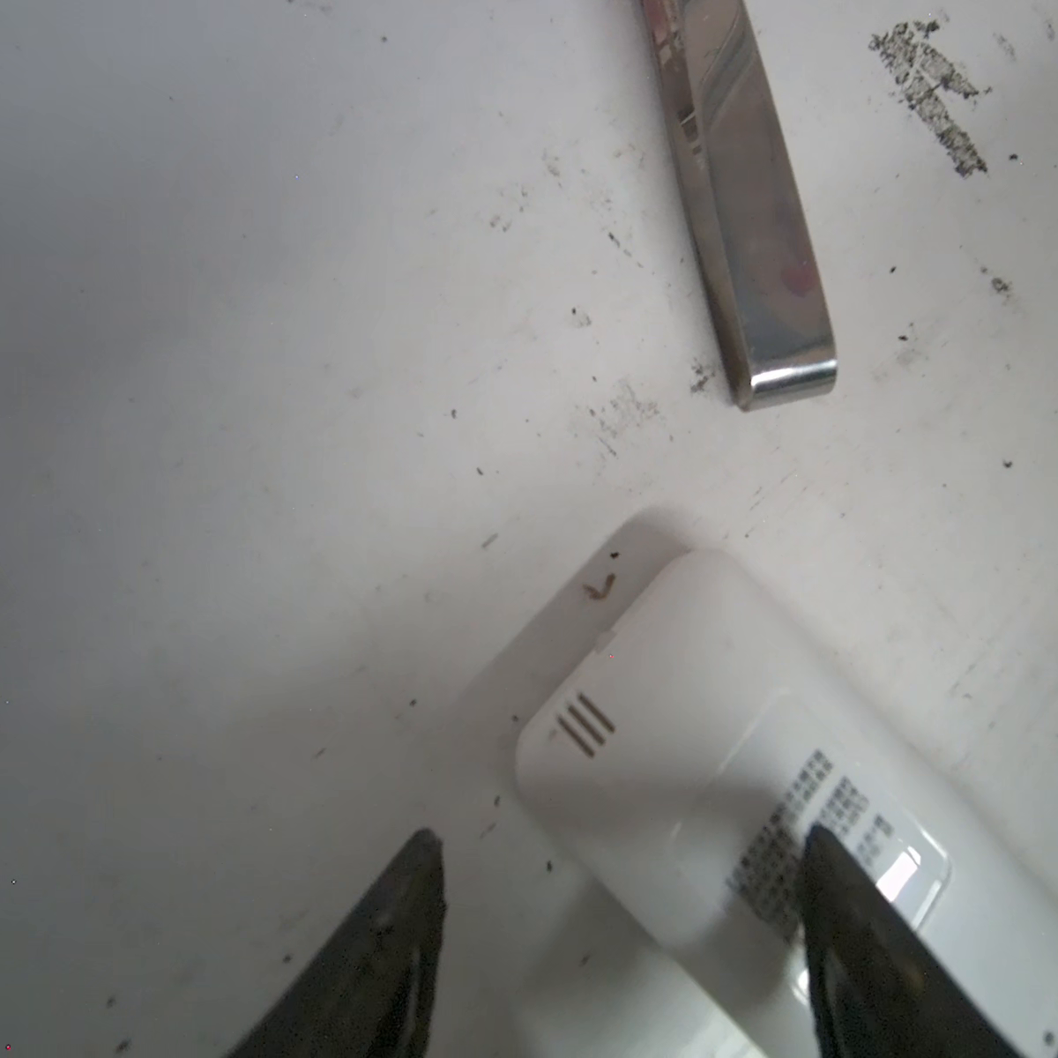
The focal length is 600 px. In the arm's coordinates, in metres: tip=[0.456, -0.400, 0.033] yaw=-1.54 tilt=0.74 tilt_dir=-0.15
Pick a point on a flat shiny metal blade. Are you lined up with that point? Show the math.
Flat shiny metal blade: at (754, 230)
Spot straight below the gripper: (606, 850)
Error right in the image ~ 0.029 m
Error up in the image ~ 0.110 m
Image right, in the arm's axes = (cos(yaw), sin(yaw)) = (cos(-1.54), sin(-1.54)) = (0.031, -1.000)
Image up, in the arm's axes = (-sin(yaw), cos(yaw)) = (1.000, 0.031)
Move = error right * image right + error up * image up = 0.029 * (0.031, -1.000) + 0.110 * (1.000, 0.031) = (0.111, -0.026) m
New position = tip + move = (0.456, -0.400) + (0.111, -0.026) = (0.567, -0.426) m
Distance to move = sqrt(0.111**2 + (-0.026)**2) = 0.114 m
Lined up (within 0.02 m)? 0.114 >= 0.02, so no
